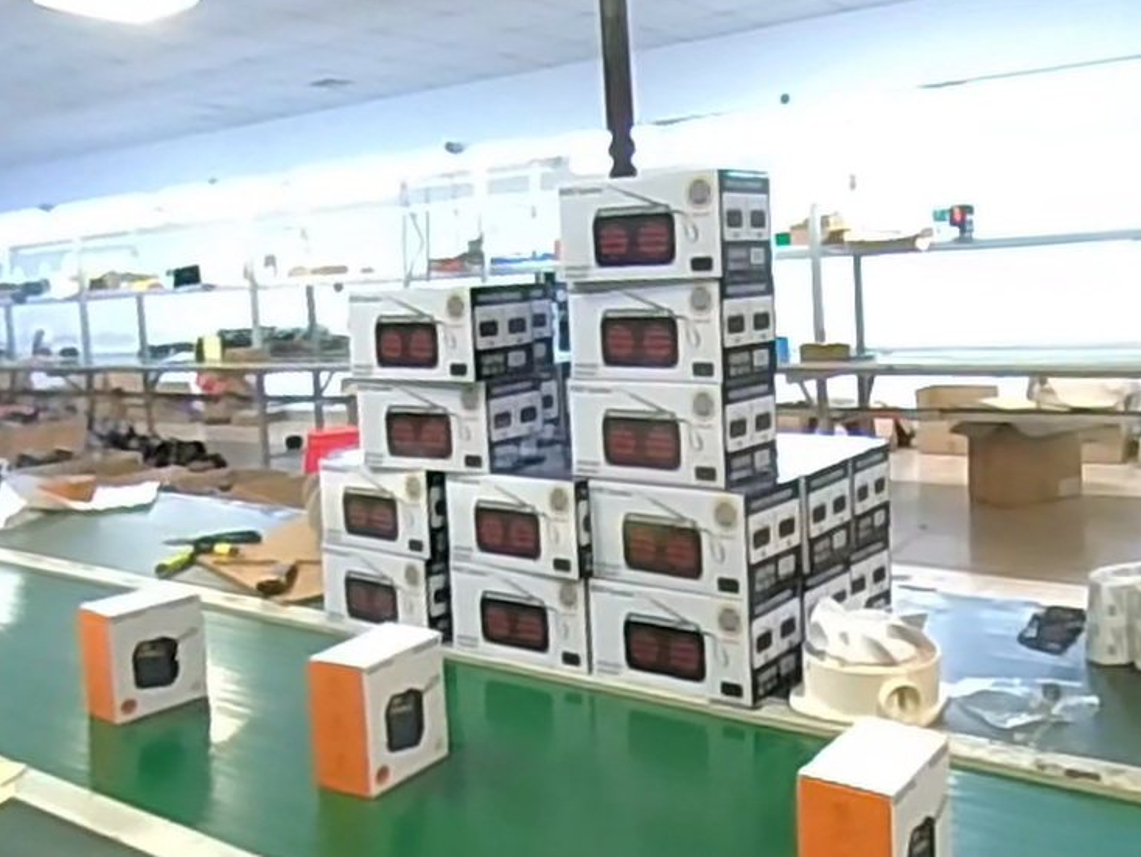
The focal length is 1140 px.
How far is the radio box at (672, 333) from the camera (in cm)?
117.9
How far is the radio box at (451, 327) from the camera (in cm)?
133.9
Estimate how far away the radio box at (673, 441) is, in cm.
118.7
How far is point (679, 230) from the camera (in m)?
1.11
